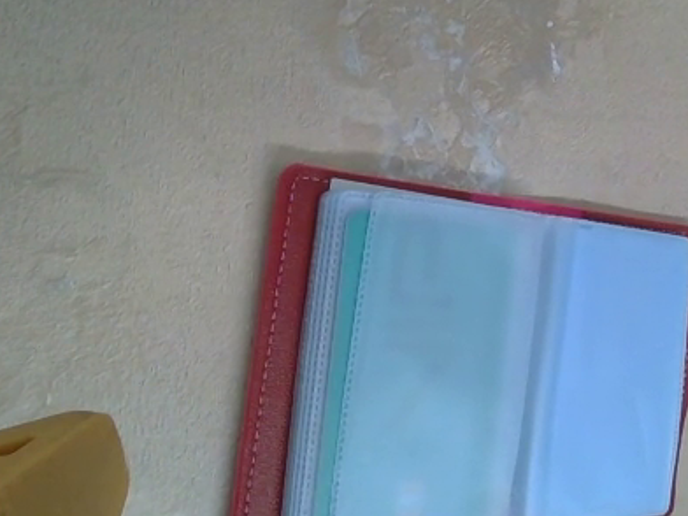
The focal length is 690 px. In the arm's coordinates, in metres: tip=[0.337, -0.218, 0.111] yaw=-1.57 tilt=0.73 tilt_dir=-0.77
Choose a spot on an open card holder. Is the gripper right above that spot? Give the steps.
Open card holder: at (481, 383)
Going straight down, the gripper lands at: (262, 335)
Error right in the image ≈ 0.061 m
Error up in the image ≈ -0.018 m
Image right, in the arm's axes = (cos(yaw), sin(yaw)) = (cos(-1.57), sin(-1.57)) = (0.001, -1.000)
Image up, in the arm's axes = (-sin(yaw), cos(yaw)) = (1.000, 0.001)
Move = error right * image right + error up * image up = 0.061 * (0.001, -1.000) + (-0.018) * (1.000, 0.001) = (-0.018, -0.061) m
Target = tip + move = (0.337, -0.218) + (-0.018, -0.061) = (0.319, -0.279) m
Length of the move = sqrt((-0.018)^2 + (-0.061)^2) = 0.064 m
Lined up (within 0.02 m)? 0.064 >= 0.02, so no
